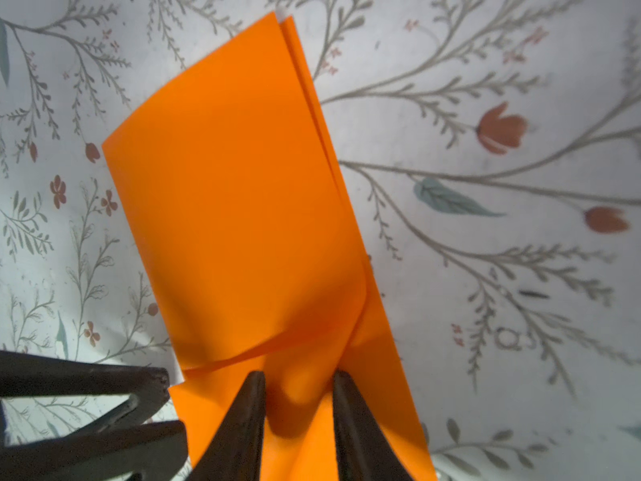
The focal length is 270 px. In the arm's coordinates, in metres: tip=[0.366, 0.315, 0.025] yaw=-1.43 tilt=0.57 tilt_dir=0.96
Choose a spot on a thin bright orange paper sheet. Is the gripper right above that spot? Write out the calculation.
Thin bright orange paper sheet: at (222, 157)
Spot straight below the gripper: (300, 383)
Gap right in the image ≈ -0.034 m
Gap up in the image ≈ 0.076 m
Image right, in the arm's axes = (cos(yaw), sin(yaw)) = (cos(-1.43), sin(-1.43)) = (0.140, -0.990)
Image up, in the arm's axes = (-sin(yaw), cos(yaw)) = (0.990, 0.140)
Move = gap right * image right + gap up * image up = -0.034 * (0.140, -0.990) + 0.076 * (0.990, 0.140) = (0.070, 0.044) m
Target = tip + move = (0.366, 0.315) + (0.070, 0.044) = (0.436, 0.359) m
Length of the move = sqrt(0.070^2 + 0.044^2) = 0.083 m
Lined up (within 0.02 m)? 0.083 >= 0.02, so no
